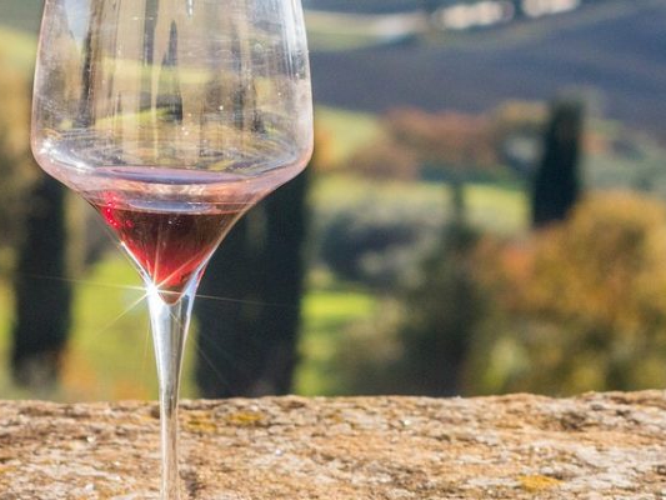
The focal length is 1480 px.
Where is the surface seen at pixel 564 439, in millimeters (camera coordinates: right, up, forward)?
(275, -225, 1744)

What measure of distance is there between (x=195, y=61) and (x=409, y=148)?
44370 millimetres

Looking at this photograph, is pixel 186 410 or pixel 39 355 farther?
pixel 39 355

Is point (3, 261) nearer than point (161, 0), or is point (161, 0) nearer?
point (161, 0)

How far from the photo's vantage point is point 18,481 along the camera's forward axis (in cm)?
159

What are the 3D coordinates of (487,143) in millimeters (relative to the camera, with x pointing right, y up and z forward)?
(4835, 3336, 45880)

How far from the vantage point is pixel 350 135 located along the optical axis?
46.9 meters

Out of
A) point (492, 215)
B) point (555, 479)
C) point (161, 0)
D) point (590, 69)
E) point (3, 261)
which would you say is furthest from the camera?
point (590, 69)

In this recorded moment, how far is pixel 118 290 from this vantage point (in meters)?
34.8

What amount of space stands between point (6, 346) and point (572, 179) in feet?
52.4

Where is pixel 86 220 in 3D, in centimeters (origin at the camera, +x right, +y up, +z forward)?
(-538, 64, 3278)

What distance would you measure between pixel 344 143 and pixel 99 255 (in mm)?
13375

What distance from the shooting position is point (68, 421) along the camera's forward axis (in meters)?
1.81

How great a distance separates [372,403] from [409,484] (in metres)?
0.32

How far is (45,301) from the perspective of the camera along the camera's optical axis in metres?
29.4

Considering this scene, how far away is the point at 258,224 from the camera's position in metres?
25.5

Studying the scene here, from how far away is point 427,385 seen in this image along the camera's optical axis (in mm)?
32963

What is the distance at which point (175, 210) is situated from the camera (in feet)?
4.12

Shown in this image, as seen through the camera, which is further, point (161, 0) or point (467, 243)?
point (467, 243)

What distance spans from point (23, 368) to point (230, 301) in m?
6.97

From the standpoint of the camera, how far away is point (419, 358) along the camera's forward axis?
3351 centimetres

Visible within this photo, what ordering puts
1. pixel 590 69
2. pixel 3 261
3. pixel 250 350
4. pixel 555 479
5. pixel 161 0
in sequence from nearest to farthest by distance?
pixel 161 0, pixel 555 479, pixel 250 350, pixel 3 261, pixel 590 69

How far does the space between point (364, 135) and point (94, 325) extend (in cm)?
1532
